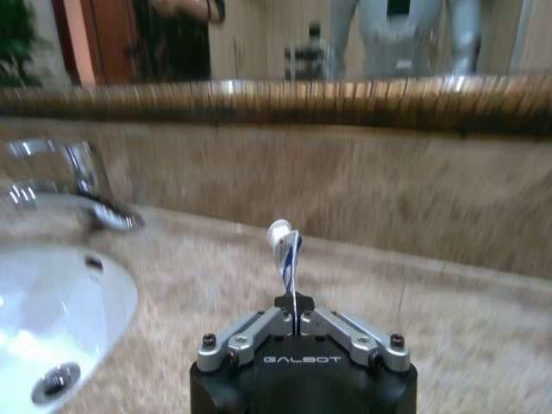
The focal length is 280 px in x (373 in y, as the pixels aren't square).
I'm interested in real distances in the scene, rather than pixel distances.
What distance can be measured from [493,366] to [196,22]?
59.87 inches

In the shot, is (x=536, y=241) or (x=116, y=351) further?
(x=536, y=241)

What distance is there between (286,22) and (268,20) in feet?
0.586

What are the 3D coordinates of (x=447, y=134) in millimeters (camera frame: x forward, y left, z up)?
(340, -207, 72)

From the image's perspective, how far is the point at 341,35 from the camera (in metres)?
1.170

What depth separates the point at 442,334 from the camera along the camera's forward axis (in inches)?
11.05

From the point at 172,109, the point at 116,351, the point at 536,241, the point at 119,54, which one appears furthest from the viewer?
the point at 119,54

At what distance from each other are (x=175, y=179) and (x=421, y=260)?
16.72 inches

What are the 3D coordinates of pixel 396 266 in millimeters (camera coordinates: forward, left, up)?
(378, -160, -55)

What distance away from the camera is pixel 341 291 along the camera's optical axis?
342 mm

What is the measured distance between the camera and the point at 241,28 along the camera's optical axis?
2.283m

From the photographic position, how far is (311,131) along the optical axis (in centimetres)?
40.5

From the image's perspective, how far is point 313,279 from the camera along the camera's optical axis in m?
0.364

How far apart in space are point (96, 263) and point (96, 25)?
7.123 ft

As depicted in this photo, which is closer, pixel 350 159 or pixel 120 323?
pixel 120 323

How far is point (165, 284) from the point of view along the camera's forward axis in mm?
366

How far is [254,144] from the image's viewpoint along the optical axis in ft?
1.461
